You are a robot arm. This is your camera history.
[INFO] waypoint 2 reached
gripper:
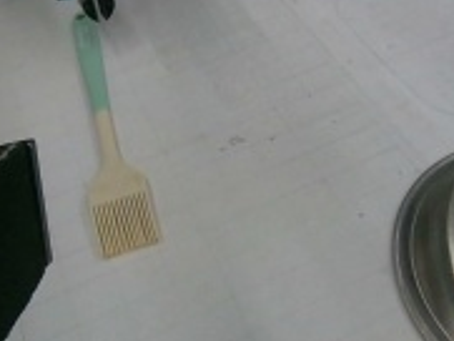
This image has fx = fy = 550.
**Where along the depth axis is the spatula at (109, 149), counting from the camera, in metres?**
0.321 meters

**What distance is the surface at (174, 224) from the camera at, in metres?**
0.287 meters

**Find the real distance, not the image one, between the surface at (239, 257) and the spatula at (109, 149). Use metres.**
0.105 meters

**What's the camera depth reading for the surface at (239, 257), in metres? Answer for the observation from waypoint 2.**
0.272 meters

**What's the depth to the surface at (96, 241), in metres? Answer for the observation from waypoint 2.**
0.285 meters

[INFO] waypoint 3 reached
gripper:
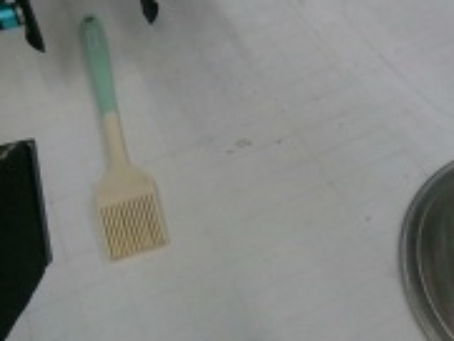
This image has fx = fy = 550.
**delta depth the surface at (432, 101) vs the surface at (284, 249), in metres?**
0.049 meters

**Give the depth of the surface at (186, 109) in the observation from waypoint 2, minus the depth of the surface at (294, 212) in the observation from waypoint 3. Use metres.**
0.049 meters

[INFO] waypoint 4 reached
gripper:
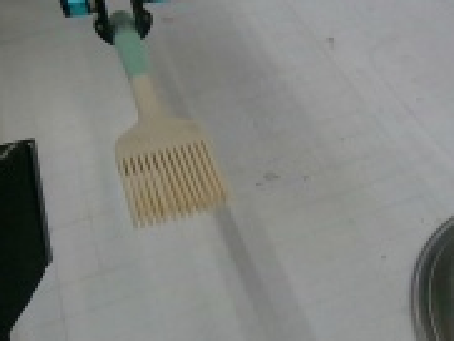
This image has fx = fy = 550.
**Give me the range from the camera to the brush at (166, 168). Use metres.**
0.186 meters

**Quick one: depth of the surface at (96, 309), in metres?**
0.291 meters

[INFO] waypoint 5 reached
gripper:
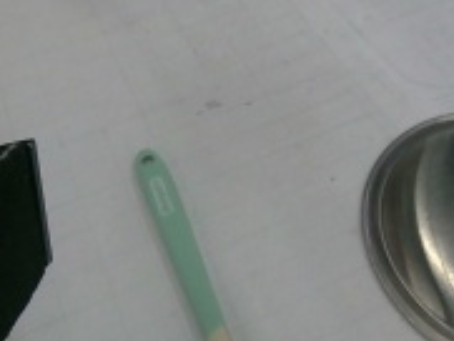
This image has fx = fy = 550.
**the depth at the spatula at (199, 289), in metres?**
0.257 meters

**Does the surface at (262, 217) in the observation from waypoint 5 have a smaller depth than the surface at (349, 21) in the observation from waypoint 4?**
yes

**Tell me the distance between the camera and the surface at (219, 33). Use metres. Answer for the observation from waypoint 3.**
0.379 meters

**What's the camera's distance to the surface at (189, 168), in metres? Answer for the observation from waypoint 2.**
0.307 meters

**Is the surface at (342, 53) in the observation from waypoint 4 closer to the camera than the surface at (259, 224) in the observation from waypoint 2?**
no

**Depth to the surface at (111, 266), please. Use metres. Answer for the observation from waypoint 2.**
0.275 meters

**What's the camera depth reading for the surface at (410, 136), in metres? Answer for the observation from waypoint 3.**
0.308 meters

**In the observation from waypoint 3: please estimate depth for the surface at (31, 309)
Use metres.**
0.268 meters

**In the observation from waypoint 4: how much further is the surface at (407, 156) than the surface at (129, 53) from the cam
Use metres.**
0.071 meters

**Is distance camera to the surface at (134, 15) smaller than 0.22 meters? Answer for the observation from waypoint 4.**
no

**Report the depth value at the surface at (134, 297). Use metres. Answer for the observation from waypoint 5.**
0.258 meters

